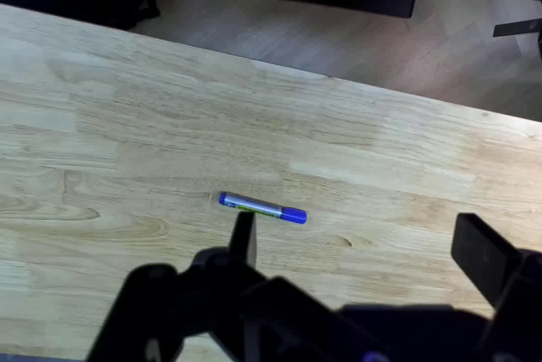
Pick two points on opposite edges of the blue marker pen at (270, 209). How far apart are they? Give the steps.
Real size ≈ 12.8 cm
Opposite edges: (218, 197), (306, 218)
Apparent size = √((306 - 218)² + (218 - 197)²) = 90 px
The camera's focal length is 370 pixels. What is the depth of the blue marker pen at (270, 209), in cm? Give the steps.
Distance = focal length · real size / apparent size = 370 · 12.8 / 90 = 52.6 cm
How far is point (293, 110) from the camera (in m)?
0.495
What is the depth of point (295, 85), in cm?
48.4
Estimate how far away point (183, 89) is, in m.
0.474
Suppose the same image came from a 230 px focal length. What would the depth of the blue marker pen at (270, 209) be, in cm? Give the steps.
Distance = focal length · real size / apparent size = 230 · 12.8 / 90 = 32.7 cm
